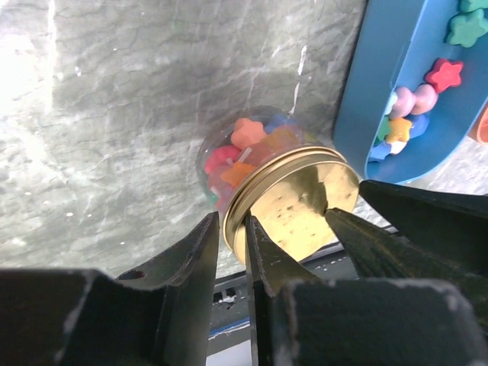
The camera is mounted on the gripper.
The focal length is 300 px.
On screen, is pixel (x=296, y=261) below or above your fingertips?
below

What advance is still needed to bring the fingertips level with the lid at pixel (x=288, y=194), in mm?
about 12 millimeters

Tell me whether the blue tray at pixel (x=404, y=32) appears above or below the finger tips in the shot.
above

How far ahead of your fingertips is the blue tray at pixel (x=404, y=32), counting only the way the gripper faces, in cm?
about 8 centimeters

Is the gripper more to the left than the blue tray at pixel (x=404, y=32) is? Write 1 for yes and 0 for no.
1

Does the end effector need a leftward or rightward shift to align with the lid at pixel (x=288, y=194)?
right

